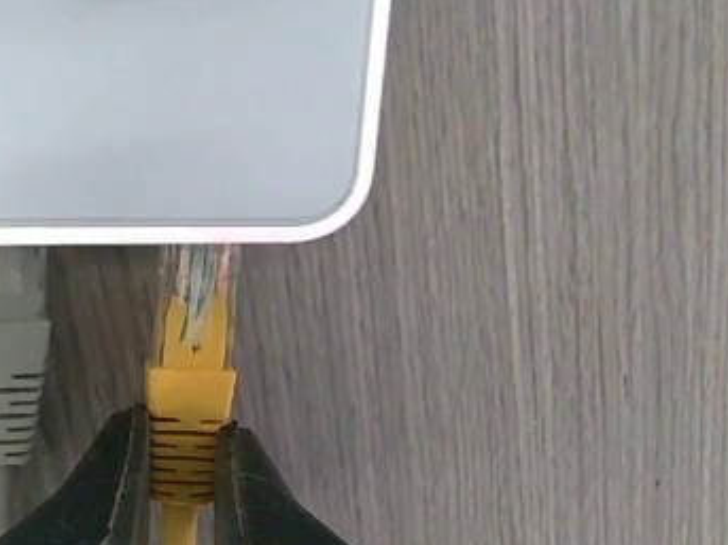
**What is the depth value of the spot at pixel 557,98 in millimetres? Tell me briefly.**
176 mm, roughly.

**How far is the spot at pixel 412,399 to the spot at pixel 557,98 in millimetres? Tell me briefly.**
Roughly 60 mm.

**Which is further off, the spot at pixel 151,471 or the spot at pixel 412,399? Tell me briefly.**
I think the spot at pixel 412,399.

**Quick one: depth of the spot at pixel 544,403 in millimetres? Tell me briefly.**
The camera is 191 mm from the spot at pixel 544,403.

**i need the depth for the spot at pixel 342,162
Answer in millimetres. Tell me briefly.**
Somewhere near 130 mm.

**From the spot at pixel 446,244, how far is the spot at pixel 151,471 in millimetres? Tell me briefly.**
Just about 68 mm.

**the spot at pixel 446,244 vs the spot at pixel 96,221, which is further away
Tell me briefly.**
The spot at pixel 446,244 lies farther out.

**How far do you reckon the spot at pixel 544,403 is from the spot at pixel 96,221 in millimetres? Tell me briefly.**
About 108 mm, straight-line.

